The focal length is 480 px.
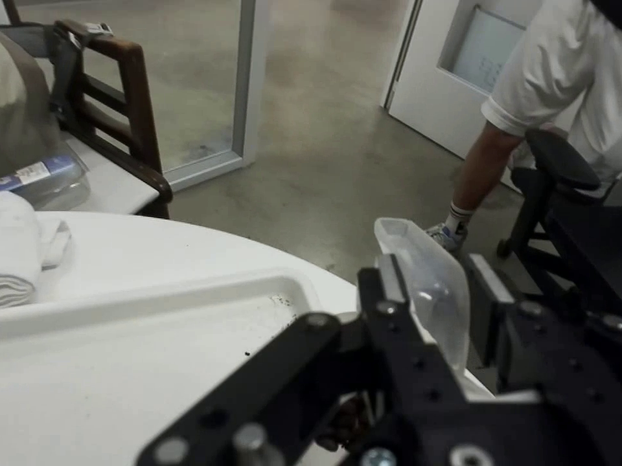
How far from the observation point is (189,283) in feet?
1.497

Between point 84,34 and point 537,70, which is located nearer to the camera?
point 84,34

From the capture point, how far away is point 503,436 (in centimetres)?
8.5

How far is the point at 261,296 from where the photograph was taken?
479mm

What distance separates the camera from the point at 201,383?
16.19 inches

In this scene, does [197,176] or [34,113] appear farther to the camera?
[197,176]

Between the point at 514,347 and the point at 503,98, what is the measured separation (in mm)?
1133

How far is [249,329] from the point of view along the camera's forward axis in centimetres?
45.9

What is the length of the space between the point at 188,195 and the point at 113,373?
1.396 m

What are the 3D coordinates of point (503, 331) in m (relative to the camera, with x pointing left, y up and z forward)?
(-0.054, -0.028, 0.129)

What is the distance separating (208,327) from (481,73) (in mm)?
1985

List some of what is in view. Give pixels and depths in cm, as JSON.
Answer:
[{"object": "table", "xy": [262, 261], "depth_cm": 53.3}]

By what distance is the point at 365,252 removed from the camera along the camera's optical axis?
1.655 metres

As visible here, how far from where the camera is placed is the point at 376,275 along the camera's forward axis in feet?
0.502

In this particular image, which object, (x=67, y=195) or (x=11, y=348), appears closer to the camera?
(x=11, y=348)

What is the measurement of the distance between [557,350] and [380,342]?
0.126ft

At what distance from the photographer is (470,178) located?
135.3 centimetres

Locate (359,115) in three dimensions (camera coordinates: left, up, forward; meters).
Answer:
(-0.253, 0.604, 2.432)
